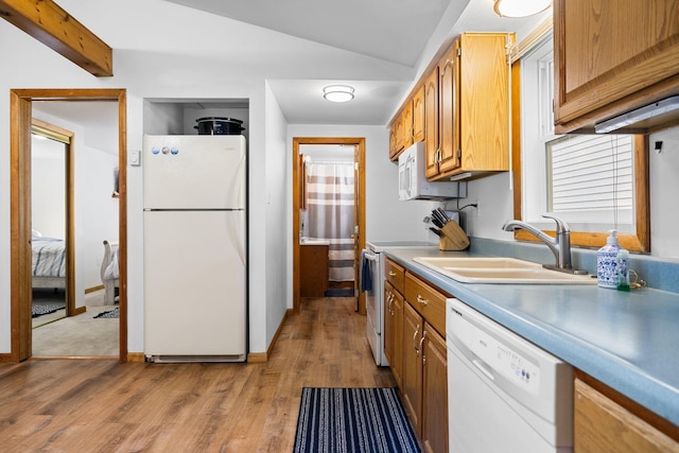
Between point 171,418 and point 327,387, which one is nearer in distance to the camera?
point 171,418

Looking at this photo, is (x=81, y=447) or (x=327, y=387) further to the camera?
(x=327, y=387)

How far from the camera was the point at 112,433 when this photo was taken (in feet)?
6.47

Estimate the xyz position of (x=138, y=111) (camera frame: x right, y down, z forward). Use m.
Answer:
(-1.52, -0.87, 3.00)

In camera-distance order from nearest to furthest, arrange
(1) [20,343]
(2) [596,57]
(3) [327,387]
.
(2) [596,57]
(3) [327,387]
(1) [20,343]

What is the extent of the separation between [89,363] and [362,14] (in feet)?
10.3

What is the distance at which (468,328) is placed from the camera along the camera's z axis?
108cm

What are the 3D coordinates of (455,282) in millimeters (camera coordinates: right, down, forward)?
(387, 187, 1321)

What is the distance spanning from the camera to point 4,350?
9.76 feet

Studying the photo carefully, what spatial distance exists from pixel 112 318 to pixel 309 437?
10.8 feet

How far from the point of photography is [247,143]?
11.2ft

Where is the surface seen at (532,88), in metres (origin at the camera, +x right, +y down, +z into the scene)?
(1.02, -0.73, 2.11)

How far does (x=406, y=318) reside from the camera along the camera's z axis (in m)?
2.03

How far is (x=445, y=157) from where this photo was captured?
241 cm

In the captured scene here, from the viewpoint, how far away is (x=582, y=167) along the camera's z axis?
5.81ft

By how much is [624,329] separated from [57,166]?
760 centimetres

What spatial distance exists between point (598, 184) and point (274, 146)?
2503mm

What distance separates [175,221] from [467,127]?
6.94 feet

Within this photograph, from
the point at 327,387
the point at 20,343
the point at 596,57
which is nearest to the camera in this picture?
the point at 596,57

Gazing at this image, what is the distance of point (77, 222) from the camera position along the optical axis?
4625 millimetres

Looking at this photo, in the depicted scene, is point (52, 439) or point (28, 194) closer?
point (52, 439)

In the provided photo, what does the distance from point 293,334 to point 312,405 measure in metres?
1.48

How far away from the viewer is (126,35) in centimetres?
302
